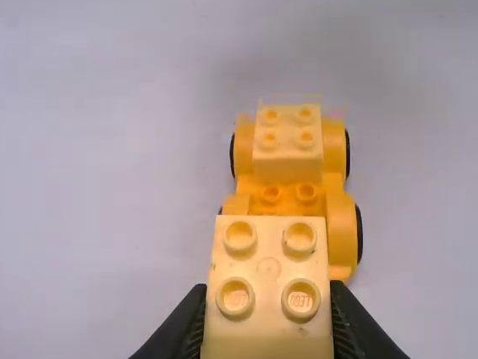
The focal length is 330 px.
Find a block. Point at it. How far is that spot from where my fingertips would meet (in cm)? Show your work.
Where the fingertips would meet: at (271, 301), depth ≈ 9.5 cm
Block: at (268, 316), depth ≈ 8.2 cm
Ahead = object depth - fingertip depth = 8.2 - 9.5 = -1.3 cm
Right of the fingertips ≈ -0.1 cm
Down from the fingertips ≈ -0.1 cm
Distance = √(ahead² + right² + down²) = √((-1.3)² + (-0.1)² + (-0.1)²) = 1.3 cm
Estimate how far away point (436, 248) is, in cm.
15.4
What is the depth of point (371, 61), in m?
0.251
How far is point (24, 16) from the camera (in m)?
0.358
